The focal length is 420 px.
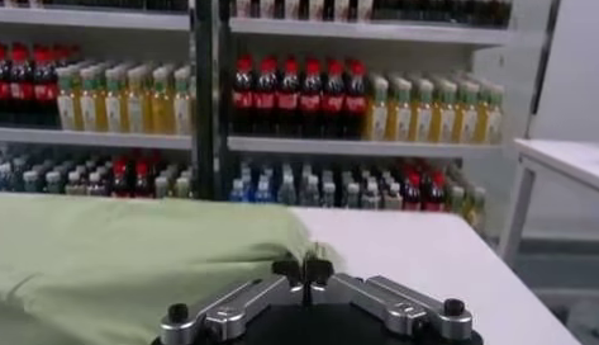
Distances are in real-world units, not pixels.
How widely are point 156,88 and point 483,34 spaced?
1.021 meters

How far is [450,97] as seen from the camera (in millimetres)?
1300

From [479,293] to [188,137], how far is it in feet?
3.382

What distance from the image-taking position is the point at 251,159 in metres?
1.551

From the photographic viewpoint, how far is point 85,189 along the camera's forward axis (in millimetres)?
1332

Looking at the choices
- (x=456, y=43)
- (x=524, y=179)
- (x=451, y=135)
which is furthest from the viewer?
(x=456, y=43)

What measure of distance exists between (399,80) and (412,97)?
0.216ft

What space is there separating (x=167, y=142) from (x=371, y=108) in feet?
2.117

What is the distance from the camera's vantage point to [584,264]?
2.095 m

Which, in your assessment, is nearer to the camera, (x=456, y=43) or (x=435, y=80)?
(x=435, y=80)

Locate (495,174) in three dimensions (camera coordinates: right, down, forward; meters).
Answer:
(0.666, 0.006, 1.414)

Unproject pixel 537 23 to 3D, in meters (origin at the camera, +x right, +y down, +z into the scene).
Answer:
(0.681, -0.426, 1.190)

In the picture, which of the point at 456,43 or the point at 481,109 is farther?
the point at 456,43

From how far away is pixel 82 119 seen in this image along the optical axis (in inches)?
50.63

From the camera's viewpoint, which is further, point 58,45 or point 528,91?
point 58,45

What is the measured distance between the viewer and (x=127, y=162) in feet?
4.529

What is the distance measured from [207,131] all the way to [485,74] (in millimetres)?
999

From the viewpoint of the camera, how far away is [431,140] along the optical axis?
52.67 inches

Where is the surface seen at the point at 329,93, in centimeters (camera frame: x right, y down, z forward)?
(9.5, -24.8, 130.5)

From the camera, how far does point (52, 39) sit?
1491 millimetres

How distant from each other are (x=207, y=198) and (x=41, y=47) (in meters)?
0.794

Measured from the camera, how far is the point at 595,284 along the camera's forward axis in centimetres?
192.2

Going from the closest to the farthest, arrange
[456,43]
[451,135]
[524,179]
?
[524,179] < [451,135] < [456,43]
